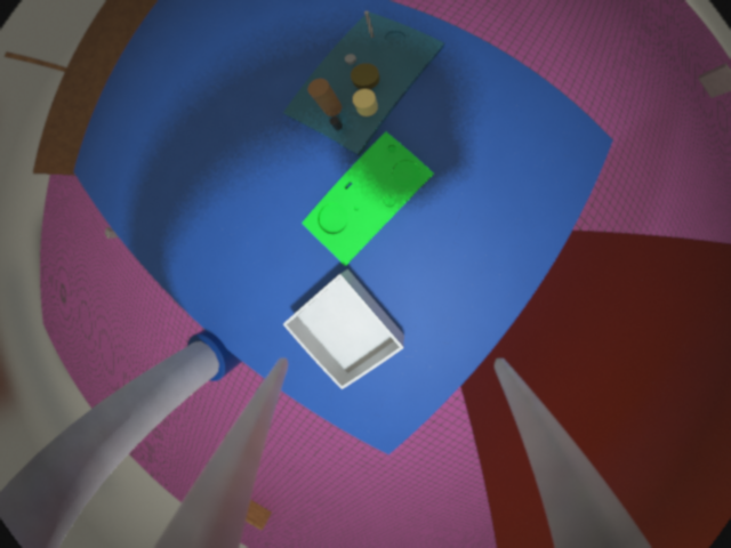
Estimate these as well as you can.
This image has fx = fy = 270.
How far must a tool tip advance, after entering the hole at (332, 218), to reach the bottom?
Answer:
Approximately 0.7 cm
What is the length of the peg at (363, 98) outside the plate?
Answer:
Approximately 2.5 cm
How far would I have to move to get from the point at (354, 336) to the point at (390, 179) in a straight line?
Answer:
Approximately 20.6 cm
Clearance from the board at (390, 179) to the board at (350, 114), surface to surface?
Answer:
Approximately 0.5 cm
